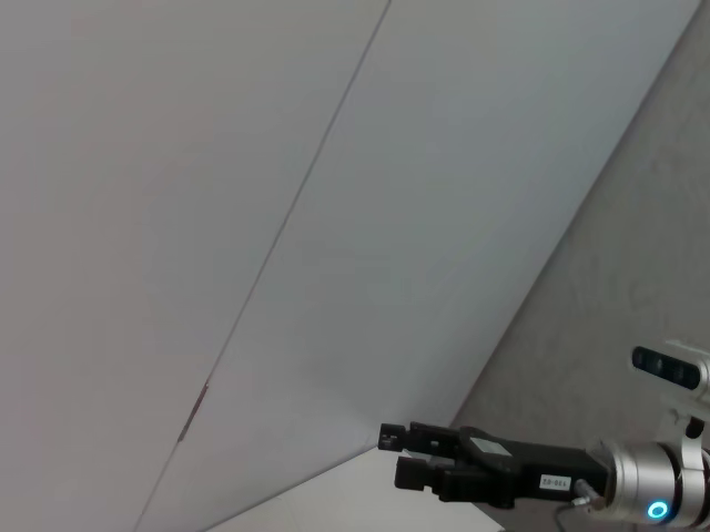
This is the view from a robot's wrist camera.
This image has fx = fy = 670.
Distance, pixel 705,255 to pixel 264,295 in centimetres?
77.6
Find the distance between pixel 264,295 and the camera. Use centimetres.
43.7
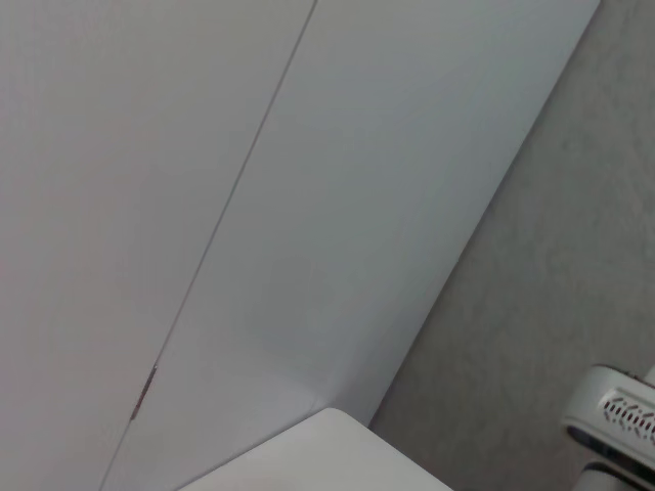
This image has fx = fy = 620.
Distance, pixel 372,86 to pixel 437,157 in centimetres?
24.2
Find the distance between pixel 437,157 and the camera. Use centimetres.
71.9
